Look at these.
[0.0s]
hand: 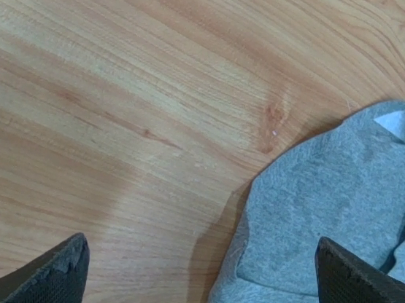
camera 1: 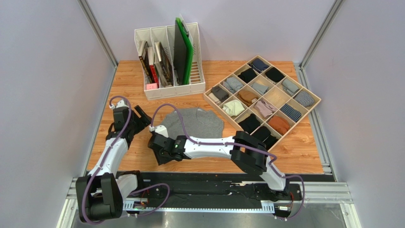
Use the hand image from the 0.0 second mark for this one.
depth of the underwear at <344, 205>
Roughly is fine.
27 centimeters
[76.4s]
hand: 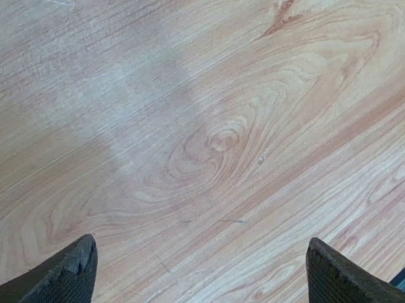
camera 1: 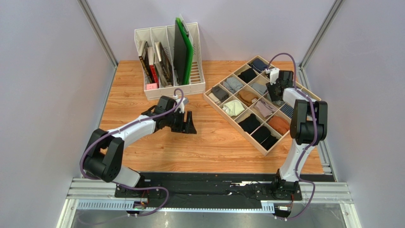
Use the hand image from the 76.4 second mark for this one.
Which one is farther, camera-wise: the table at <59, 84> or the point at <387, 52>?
the point at <387, 52>
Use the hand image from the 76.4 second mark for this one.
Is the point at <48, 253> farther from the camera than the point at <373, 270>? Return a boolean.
false
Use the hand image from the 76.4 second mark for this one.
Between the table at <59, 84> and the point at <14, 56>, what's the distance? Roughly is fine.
2 centimeters
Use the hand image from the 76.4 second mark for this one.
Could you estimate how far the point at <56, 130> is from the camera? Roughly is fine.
18 centimeters
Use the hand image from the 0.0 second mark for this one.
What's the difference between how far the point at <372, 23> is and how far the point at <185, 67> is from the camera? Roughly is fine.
5 centimeters
